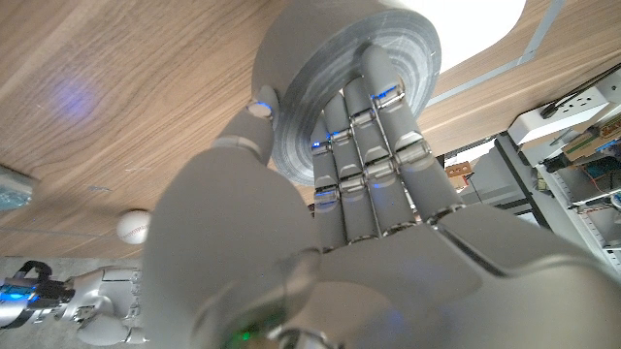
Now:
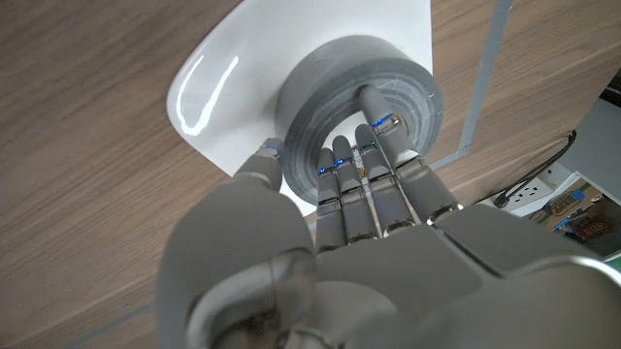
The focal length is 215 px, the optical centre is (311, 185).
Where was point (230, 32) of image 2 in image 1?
out of view
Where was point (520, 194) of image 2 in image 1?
[571, 104]
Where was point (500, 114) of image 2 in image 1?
[579, 15]
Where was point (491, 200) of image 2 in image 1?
[538, 111]
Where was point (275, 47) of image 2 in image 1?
out of view
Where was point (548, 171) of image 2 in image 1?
[609, 80]
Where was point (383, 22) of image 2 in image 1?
out of view
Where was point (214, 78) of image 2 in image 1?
out of view
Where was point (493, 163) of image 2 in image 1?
[553, 70]
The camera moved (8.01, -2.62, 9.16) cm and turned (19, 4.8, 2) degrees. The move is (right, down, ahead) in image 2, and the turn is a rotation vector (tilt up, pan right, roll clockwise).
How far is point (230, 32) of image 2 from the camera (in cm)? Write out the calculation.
In image 1: out of view, so can't triangulate
Depth ≈ 13.9 cm
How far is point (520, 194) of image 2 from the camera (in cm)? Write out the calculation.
In image 1: (571, 104)
Lens distortion: small, but non-square pixels can throw off triangulation
Depth ≈ 42.3 cm
